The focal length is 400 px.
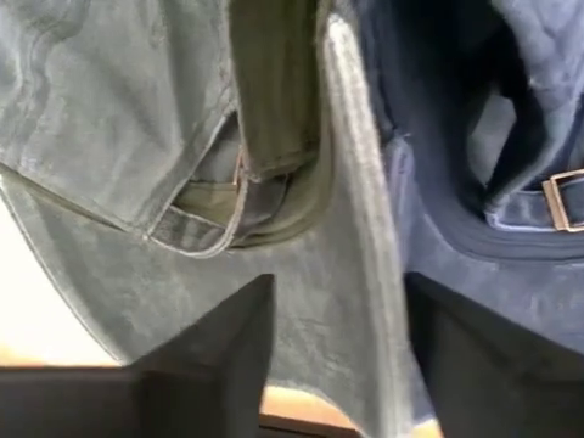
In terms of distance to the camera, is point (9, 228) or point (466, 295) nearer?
point (466, 295)

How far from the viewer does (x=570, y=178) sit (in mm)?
139

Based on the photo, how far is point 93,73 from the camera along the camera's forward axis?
151 millimetres

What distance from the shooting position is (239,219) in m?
0.139

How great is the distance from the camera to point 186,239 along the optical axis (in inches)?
6.12

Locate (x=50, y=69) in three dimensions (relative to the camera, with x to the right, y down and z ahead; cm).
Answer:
(-9.1, -5.6, 15.0)

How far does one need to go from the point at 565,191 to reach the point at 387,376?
10.1 centimetres

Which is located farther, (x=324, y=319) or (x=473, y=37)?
(x=324, y=319)

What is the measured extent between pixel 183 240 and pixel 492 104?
0.122 m

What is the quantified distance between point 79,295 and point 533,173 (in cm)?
18.0

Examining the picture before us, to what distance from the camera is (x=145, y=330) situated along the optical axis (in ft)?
0.582

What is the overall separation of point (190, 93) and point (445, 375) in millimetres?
125

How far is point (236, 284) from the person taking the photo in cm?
16.5

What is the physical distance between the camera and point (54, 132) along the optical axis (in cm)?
15.2

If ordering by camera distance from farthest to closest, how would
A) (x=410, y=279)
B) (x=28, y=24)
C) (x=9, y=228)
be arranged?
(x=9, y=228) → (x=28, y=24) → (x=410, y=279)

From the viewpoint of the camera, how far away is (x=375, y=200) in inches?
3.03

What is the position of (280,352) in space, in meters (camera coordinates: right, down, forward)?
(-0.005, 0.057, 0.168)

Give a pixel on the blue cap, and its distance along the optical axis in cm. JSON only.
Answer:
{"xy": [540, 145], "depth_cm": 10.6}
